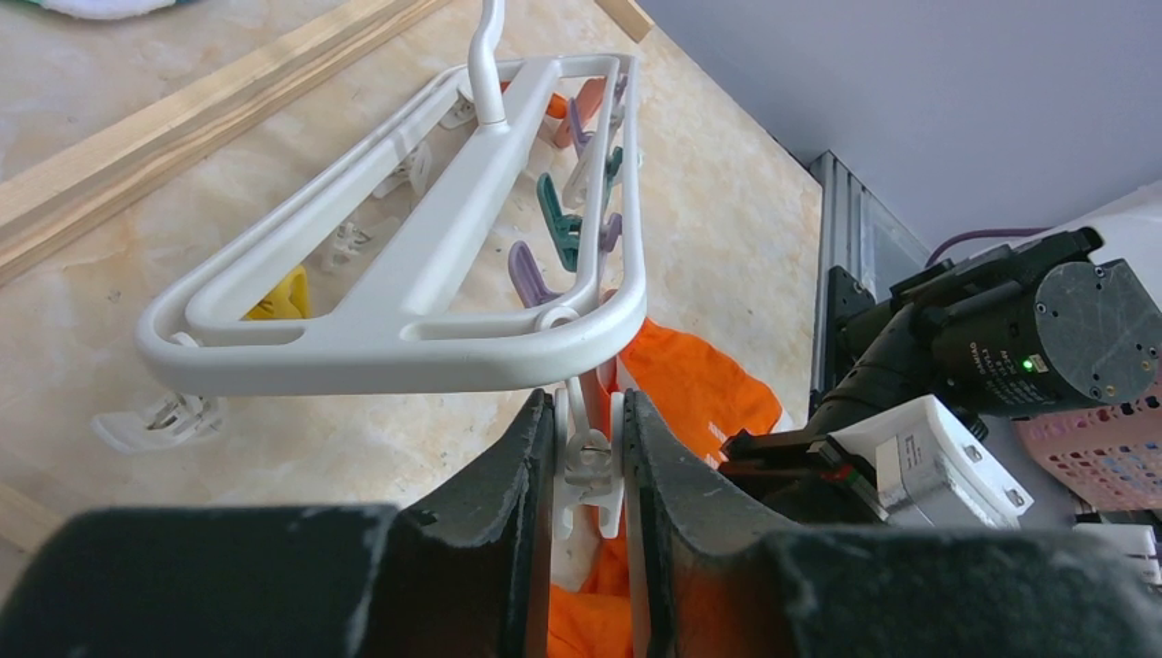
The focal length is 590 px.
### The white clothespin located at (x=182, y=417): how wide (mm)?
20 mm

